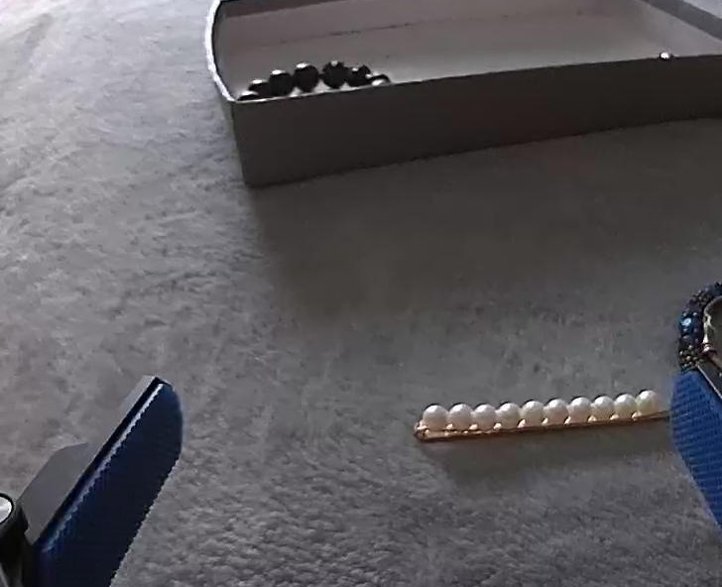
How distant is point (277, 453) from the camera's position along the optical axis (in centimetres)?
14.1

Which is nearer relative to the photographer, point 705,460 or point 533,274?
point 705,460

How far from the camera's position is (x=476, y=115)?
0.241 metres

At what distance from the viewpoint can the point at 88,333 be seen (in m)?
0.178

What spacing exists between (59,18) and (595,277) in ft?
1.800

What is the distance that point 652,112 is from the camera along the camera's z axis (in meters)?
0.264

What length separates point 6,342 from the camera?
174 millimetres

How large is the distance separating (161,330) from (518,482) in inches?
4.37

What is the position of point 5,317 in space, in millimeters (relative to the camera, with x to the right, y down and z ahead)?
(-122, 12, 184)

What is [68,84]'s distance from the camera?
35.7cm

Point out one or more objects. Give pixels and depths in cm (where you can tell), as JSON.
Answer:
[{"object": "pearl hair clip", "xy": [543, 414], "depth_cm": 13.7}, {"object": "black bead bracelet", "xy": [313, 77]}, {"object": "shallow grey box", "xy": [509, 120], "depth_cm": 24.7}]

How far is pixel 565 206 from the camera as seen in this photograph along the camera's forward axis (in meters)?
0.218

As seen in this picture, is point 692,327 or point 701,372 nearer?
point 701,372

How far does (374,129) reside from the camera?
234mm

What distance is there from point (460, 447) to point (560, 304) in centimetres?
6.3

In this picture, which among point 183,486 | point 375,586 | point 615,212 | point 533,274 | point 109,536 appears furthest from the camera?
point 615,212

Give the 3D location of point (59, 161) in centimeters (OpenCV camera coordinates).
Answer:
(-15.2, -6.0, 27.3)

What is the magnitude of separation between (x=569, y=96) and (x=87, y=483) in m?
0.239
